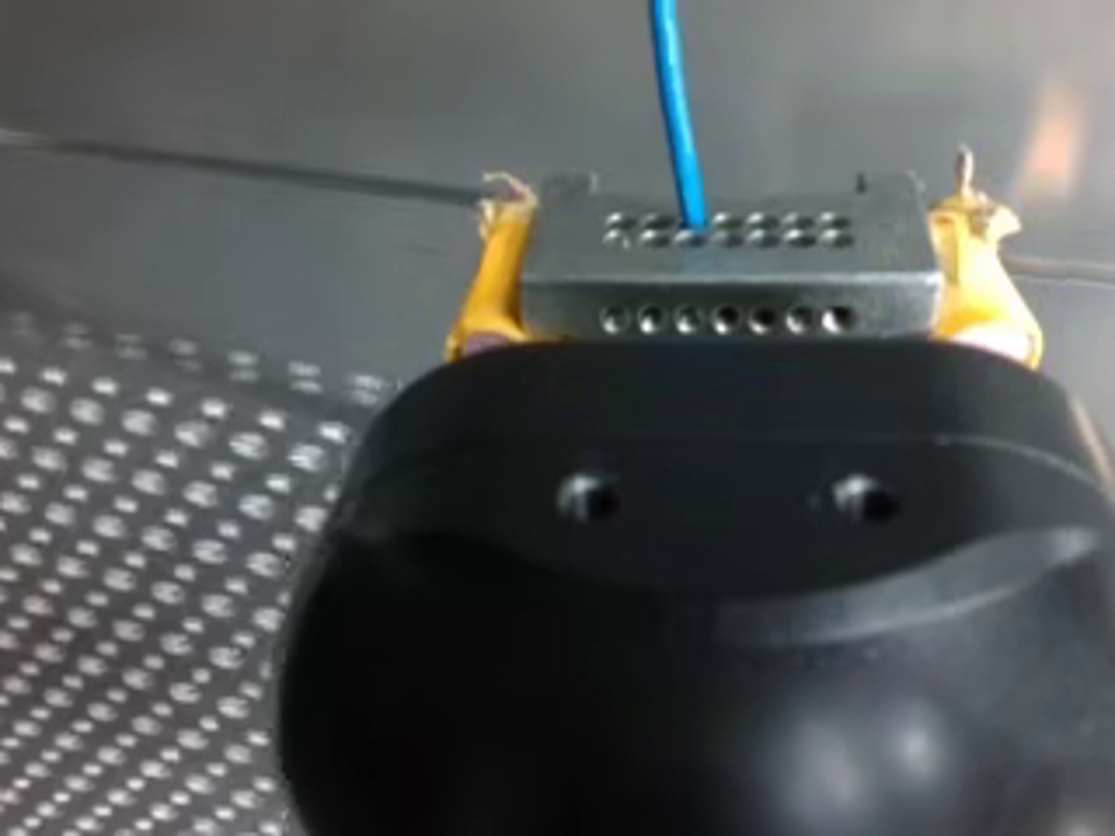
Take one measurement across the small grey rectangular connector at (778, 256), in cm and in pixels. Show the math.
Real size ≈ 4.8 cm
Endpoints: (527, 256), (935, 256)
Size in pixels = 935 − 527 = 408 px
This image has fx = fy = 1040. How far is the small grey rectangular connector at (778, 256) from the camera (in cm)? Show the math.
Depth = focal length × real size / size in pixels = 1040 × 4.8 / 408 = 12.2 cm
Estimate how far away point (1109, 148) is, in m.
0.202
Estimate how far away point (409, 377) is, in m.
0.277
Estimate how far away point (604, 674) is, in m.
0.067
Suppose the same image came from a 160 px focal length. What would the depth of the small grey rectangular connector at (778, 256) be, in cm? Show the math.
Depth = focal length × real size / size in pixels = 160 × 4.8 / 408 = 1.9 cm
